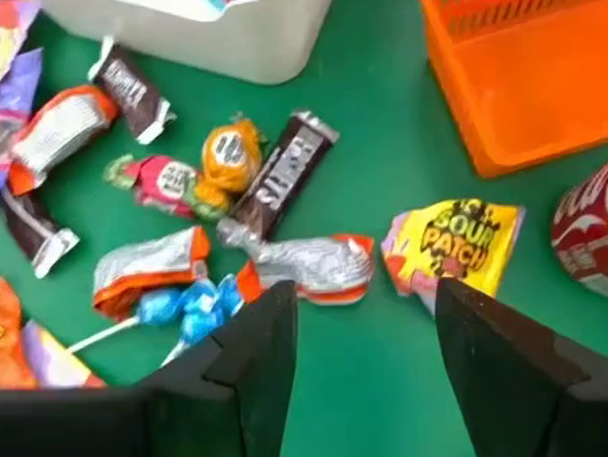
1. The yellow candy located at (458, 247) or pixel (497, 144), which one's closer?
That would be the yellow candy located at (458, 247).
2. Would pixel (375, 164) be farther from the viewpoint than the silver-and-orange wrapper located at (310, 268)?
yes
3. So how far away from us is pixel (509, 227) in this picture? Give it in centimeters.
Pixel (509, 227) sits about 21.1cm away.
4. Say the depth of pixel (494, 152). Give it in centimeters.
It's about 18.7cm away.
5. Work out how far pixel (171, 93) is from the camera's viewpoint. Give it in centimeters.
I'd say 27.7cm.
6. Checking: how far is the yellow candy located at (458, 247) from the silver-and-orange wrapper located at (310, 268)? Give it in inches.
~2.8in
